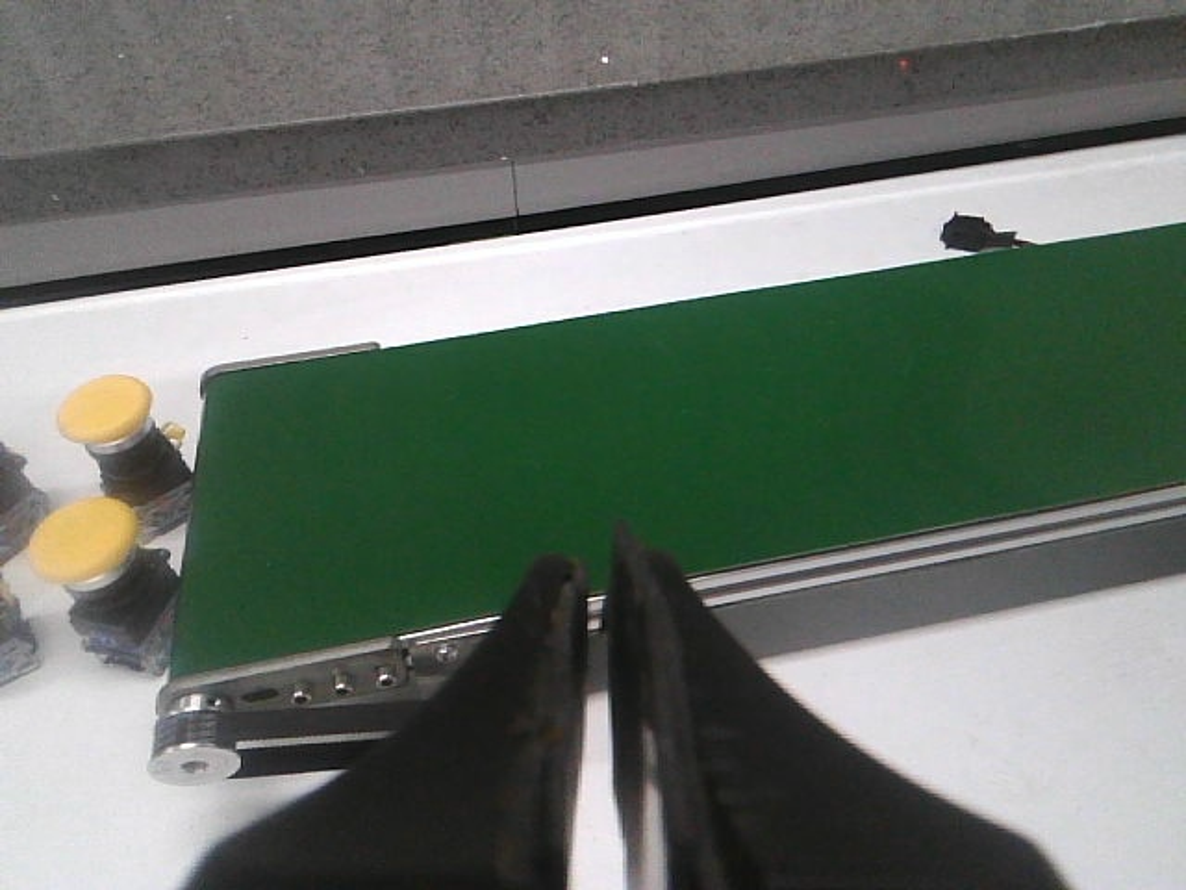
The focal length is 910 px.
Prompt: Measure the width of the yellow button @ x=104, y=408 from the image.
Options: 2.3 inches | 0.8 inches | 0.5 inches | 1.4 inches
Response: 1.4 inches

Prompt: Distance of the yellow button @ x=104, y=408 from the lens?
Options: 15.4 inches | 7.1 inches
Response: 15.4 inches

